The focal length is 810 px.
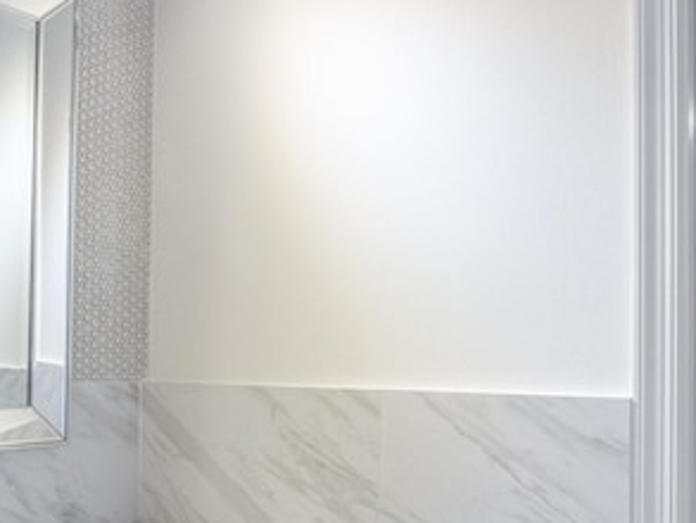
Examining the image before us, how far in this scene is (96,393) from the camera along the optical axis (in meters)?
1.71

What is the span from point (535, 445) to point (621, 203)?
0.39 meters

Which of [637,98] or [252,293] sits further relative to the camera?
[252,293]

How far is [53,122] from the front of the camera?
1.69 metres

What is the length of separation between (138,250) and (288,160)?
1.47 ft

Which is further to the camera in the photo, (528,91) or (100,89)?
(100,89)

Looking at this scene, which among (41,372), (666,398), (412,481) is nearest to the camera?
(666,398)

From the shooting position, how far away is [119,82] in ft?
6.04

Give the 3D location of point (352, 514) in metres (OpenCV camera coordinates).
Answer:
(0.01, 0.46, 1.42)

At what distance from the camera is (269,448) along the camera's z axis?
155 centimetres

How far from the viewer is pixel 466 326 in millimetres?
1357

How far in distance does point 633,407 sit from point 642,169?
0.35 m

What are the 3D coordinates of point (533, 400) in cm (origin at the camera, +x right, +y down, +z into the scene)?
(29, 22, 125)

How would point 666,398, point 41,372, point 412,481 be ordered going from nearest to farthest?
point 666,398 → point 412,481 → point 41,372

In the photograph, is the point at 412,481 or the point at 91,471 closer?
the point at 412,481

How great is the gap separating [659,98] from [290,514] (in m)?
0.95

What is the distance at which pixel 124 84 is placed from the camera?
1850 millimetres

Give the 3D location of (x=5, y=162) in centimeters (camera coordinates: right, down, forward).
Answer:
(-67, -19, 161)

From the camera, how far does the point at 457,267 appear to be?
139cm

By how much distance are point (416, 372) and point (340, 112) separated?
0.52 metres

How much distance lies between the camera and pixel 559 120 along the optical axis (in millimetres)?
1309

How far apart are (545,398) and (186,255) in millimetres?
891

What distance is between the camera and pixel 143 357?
182cm
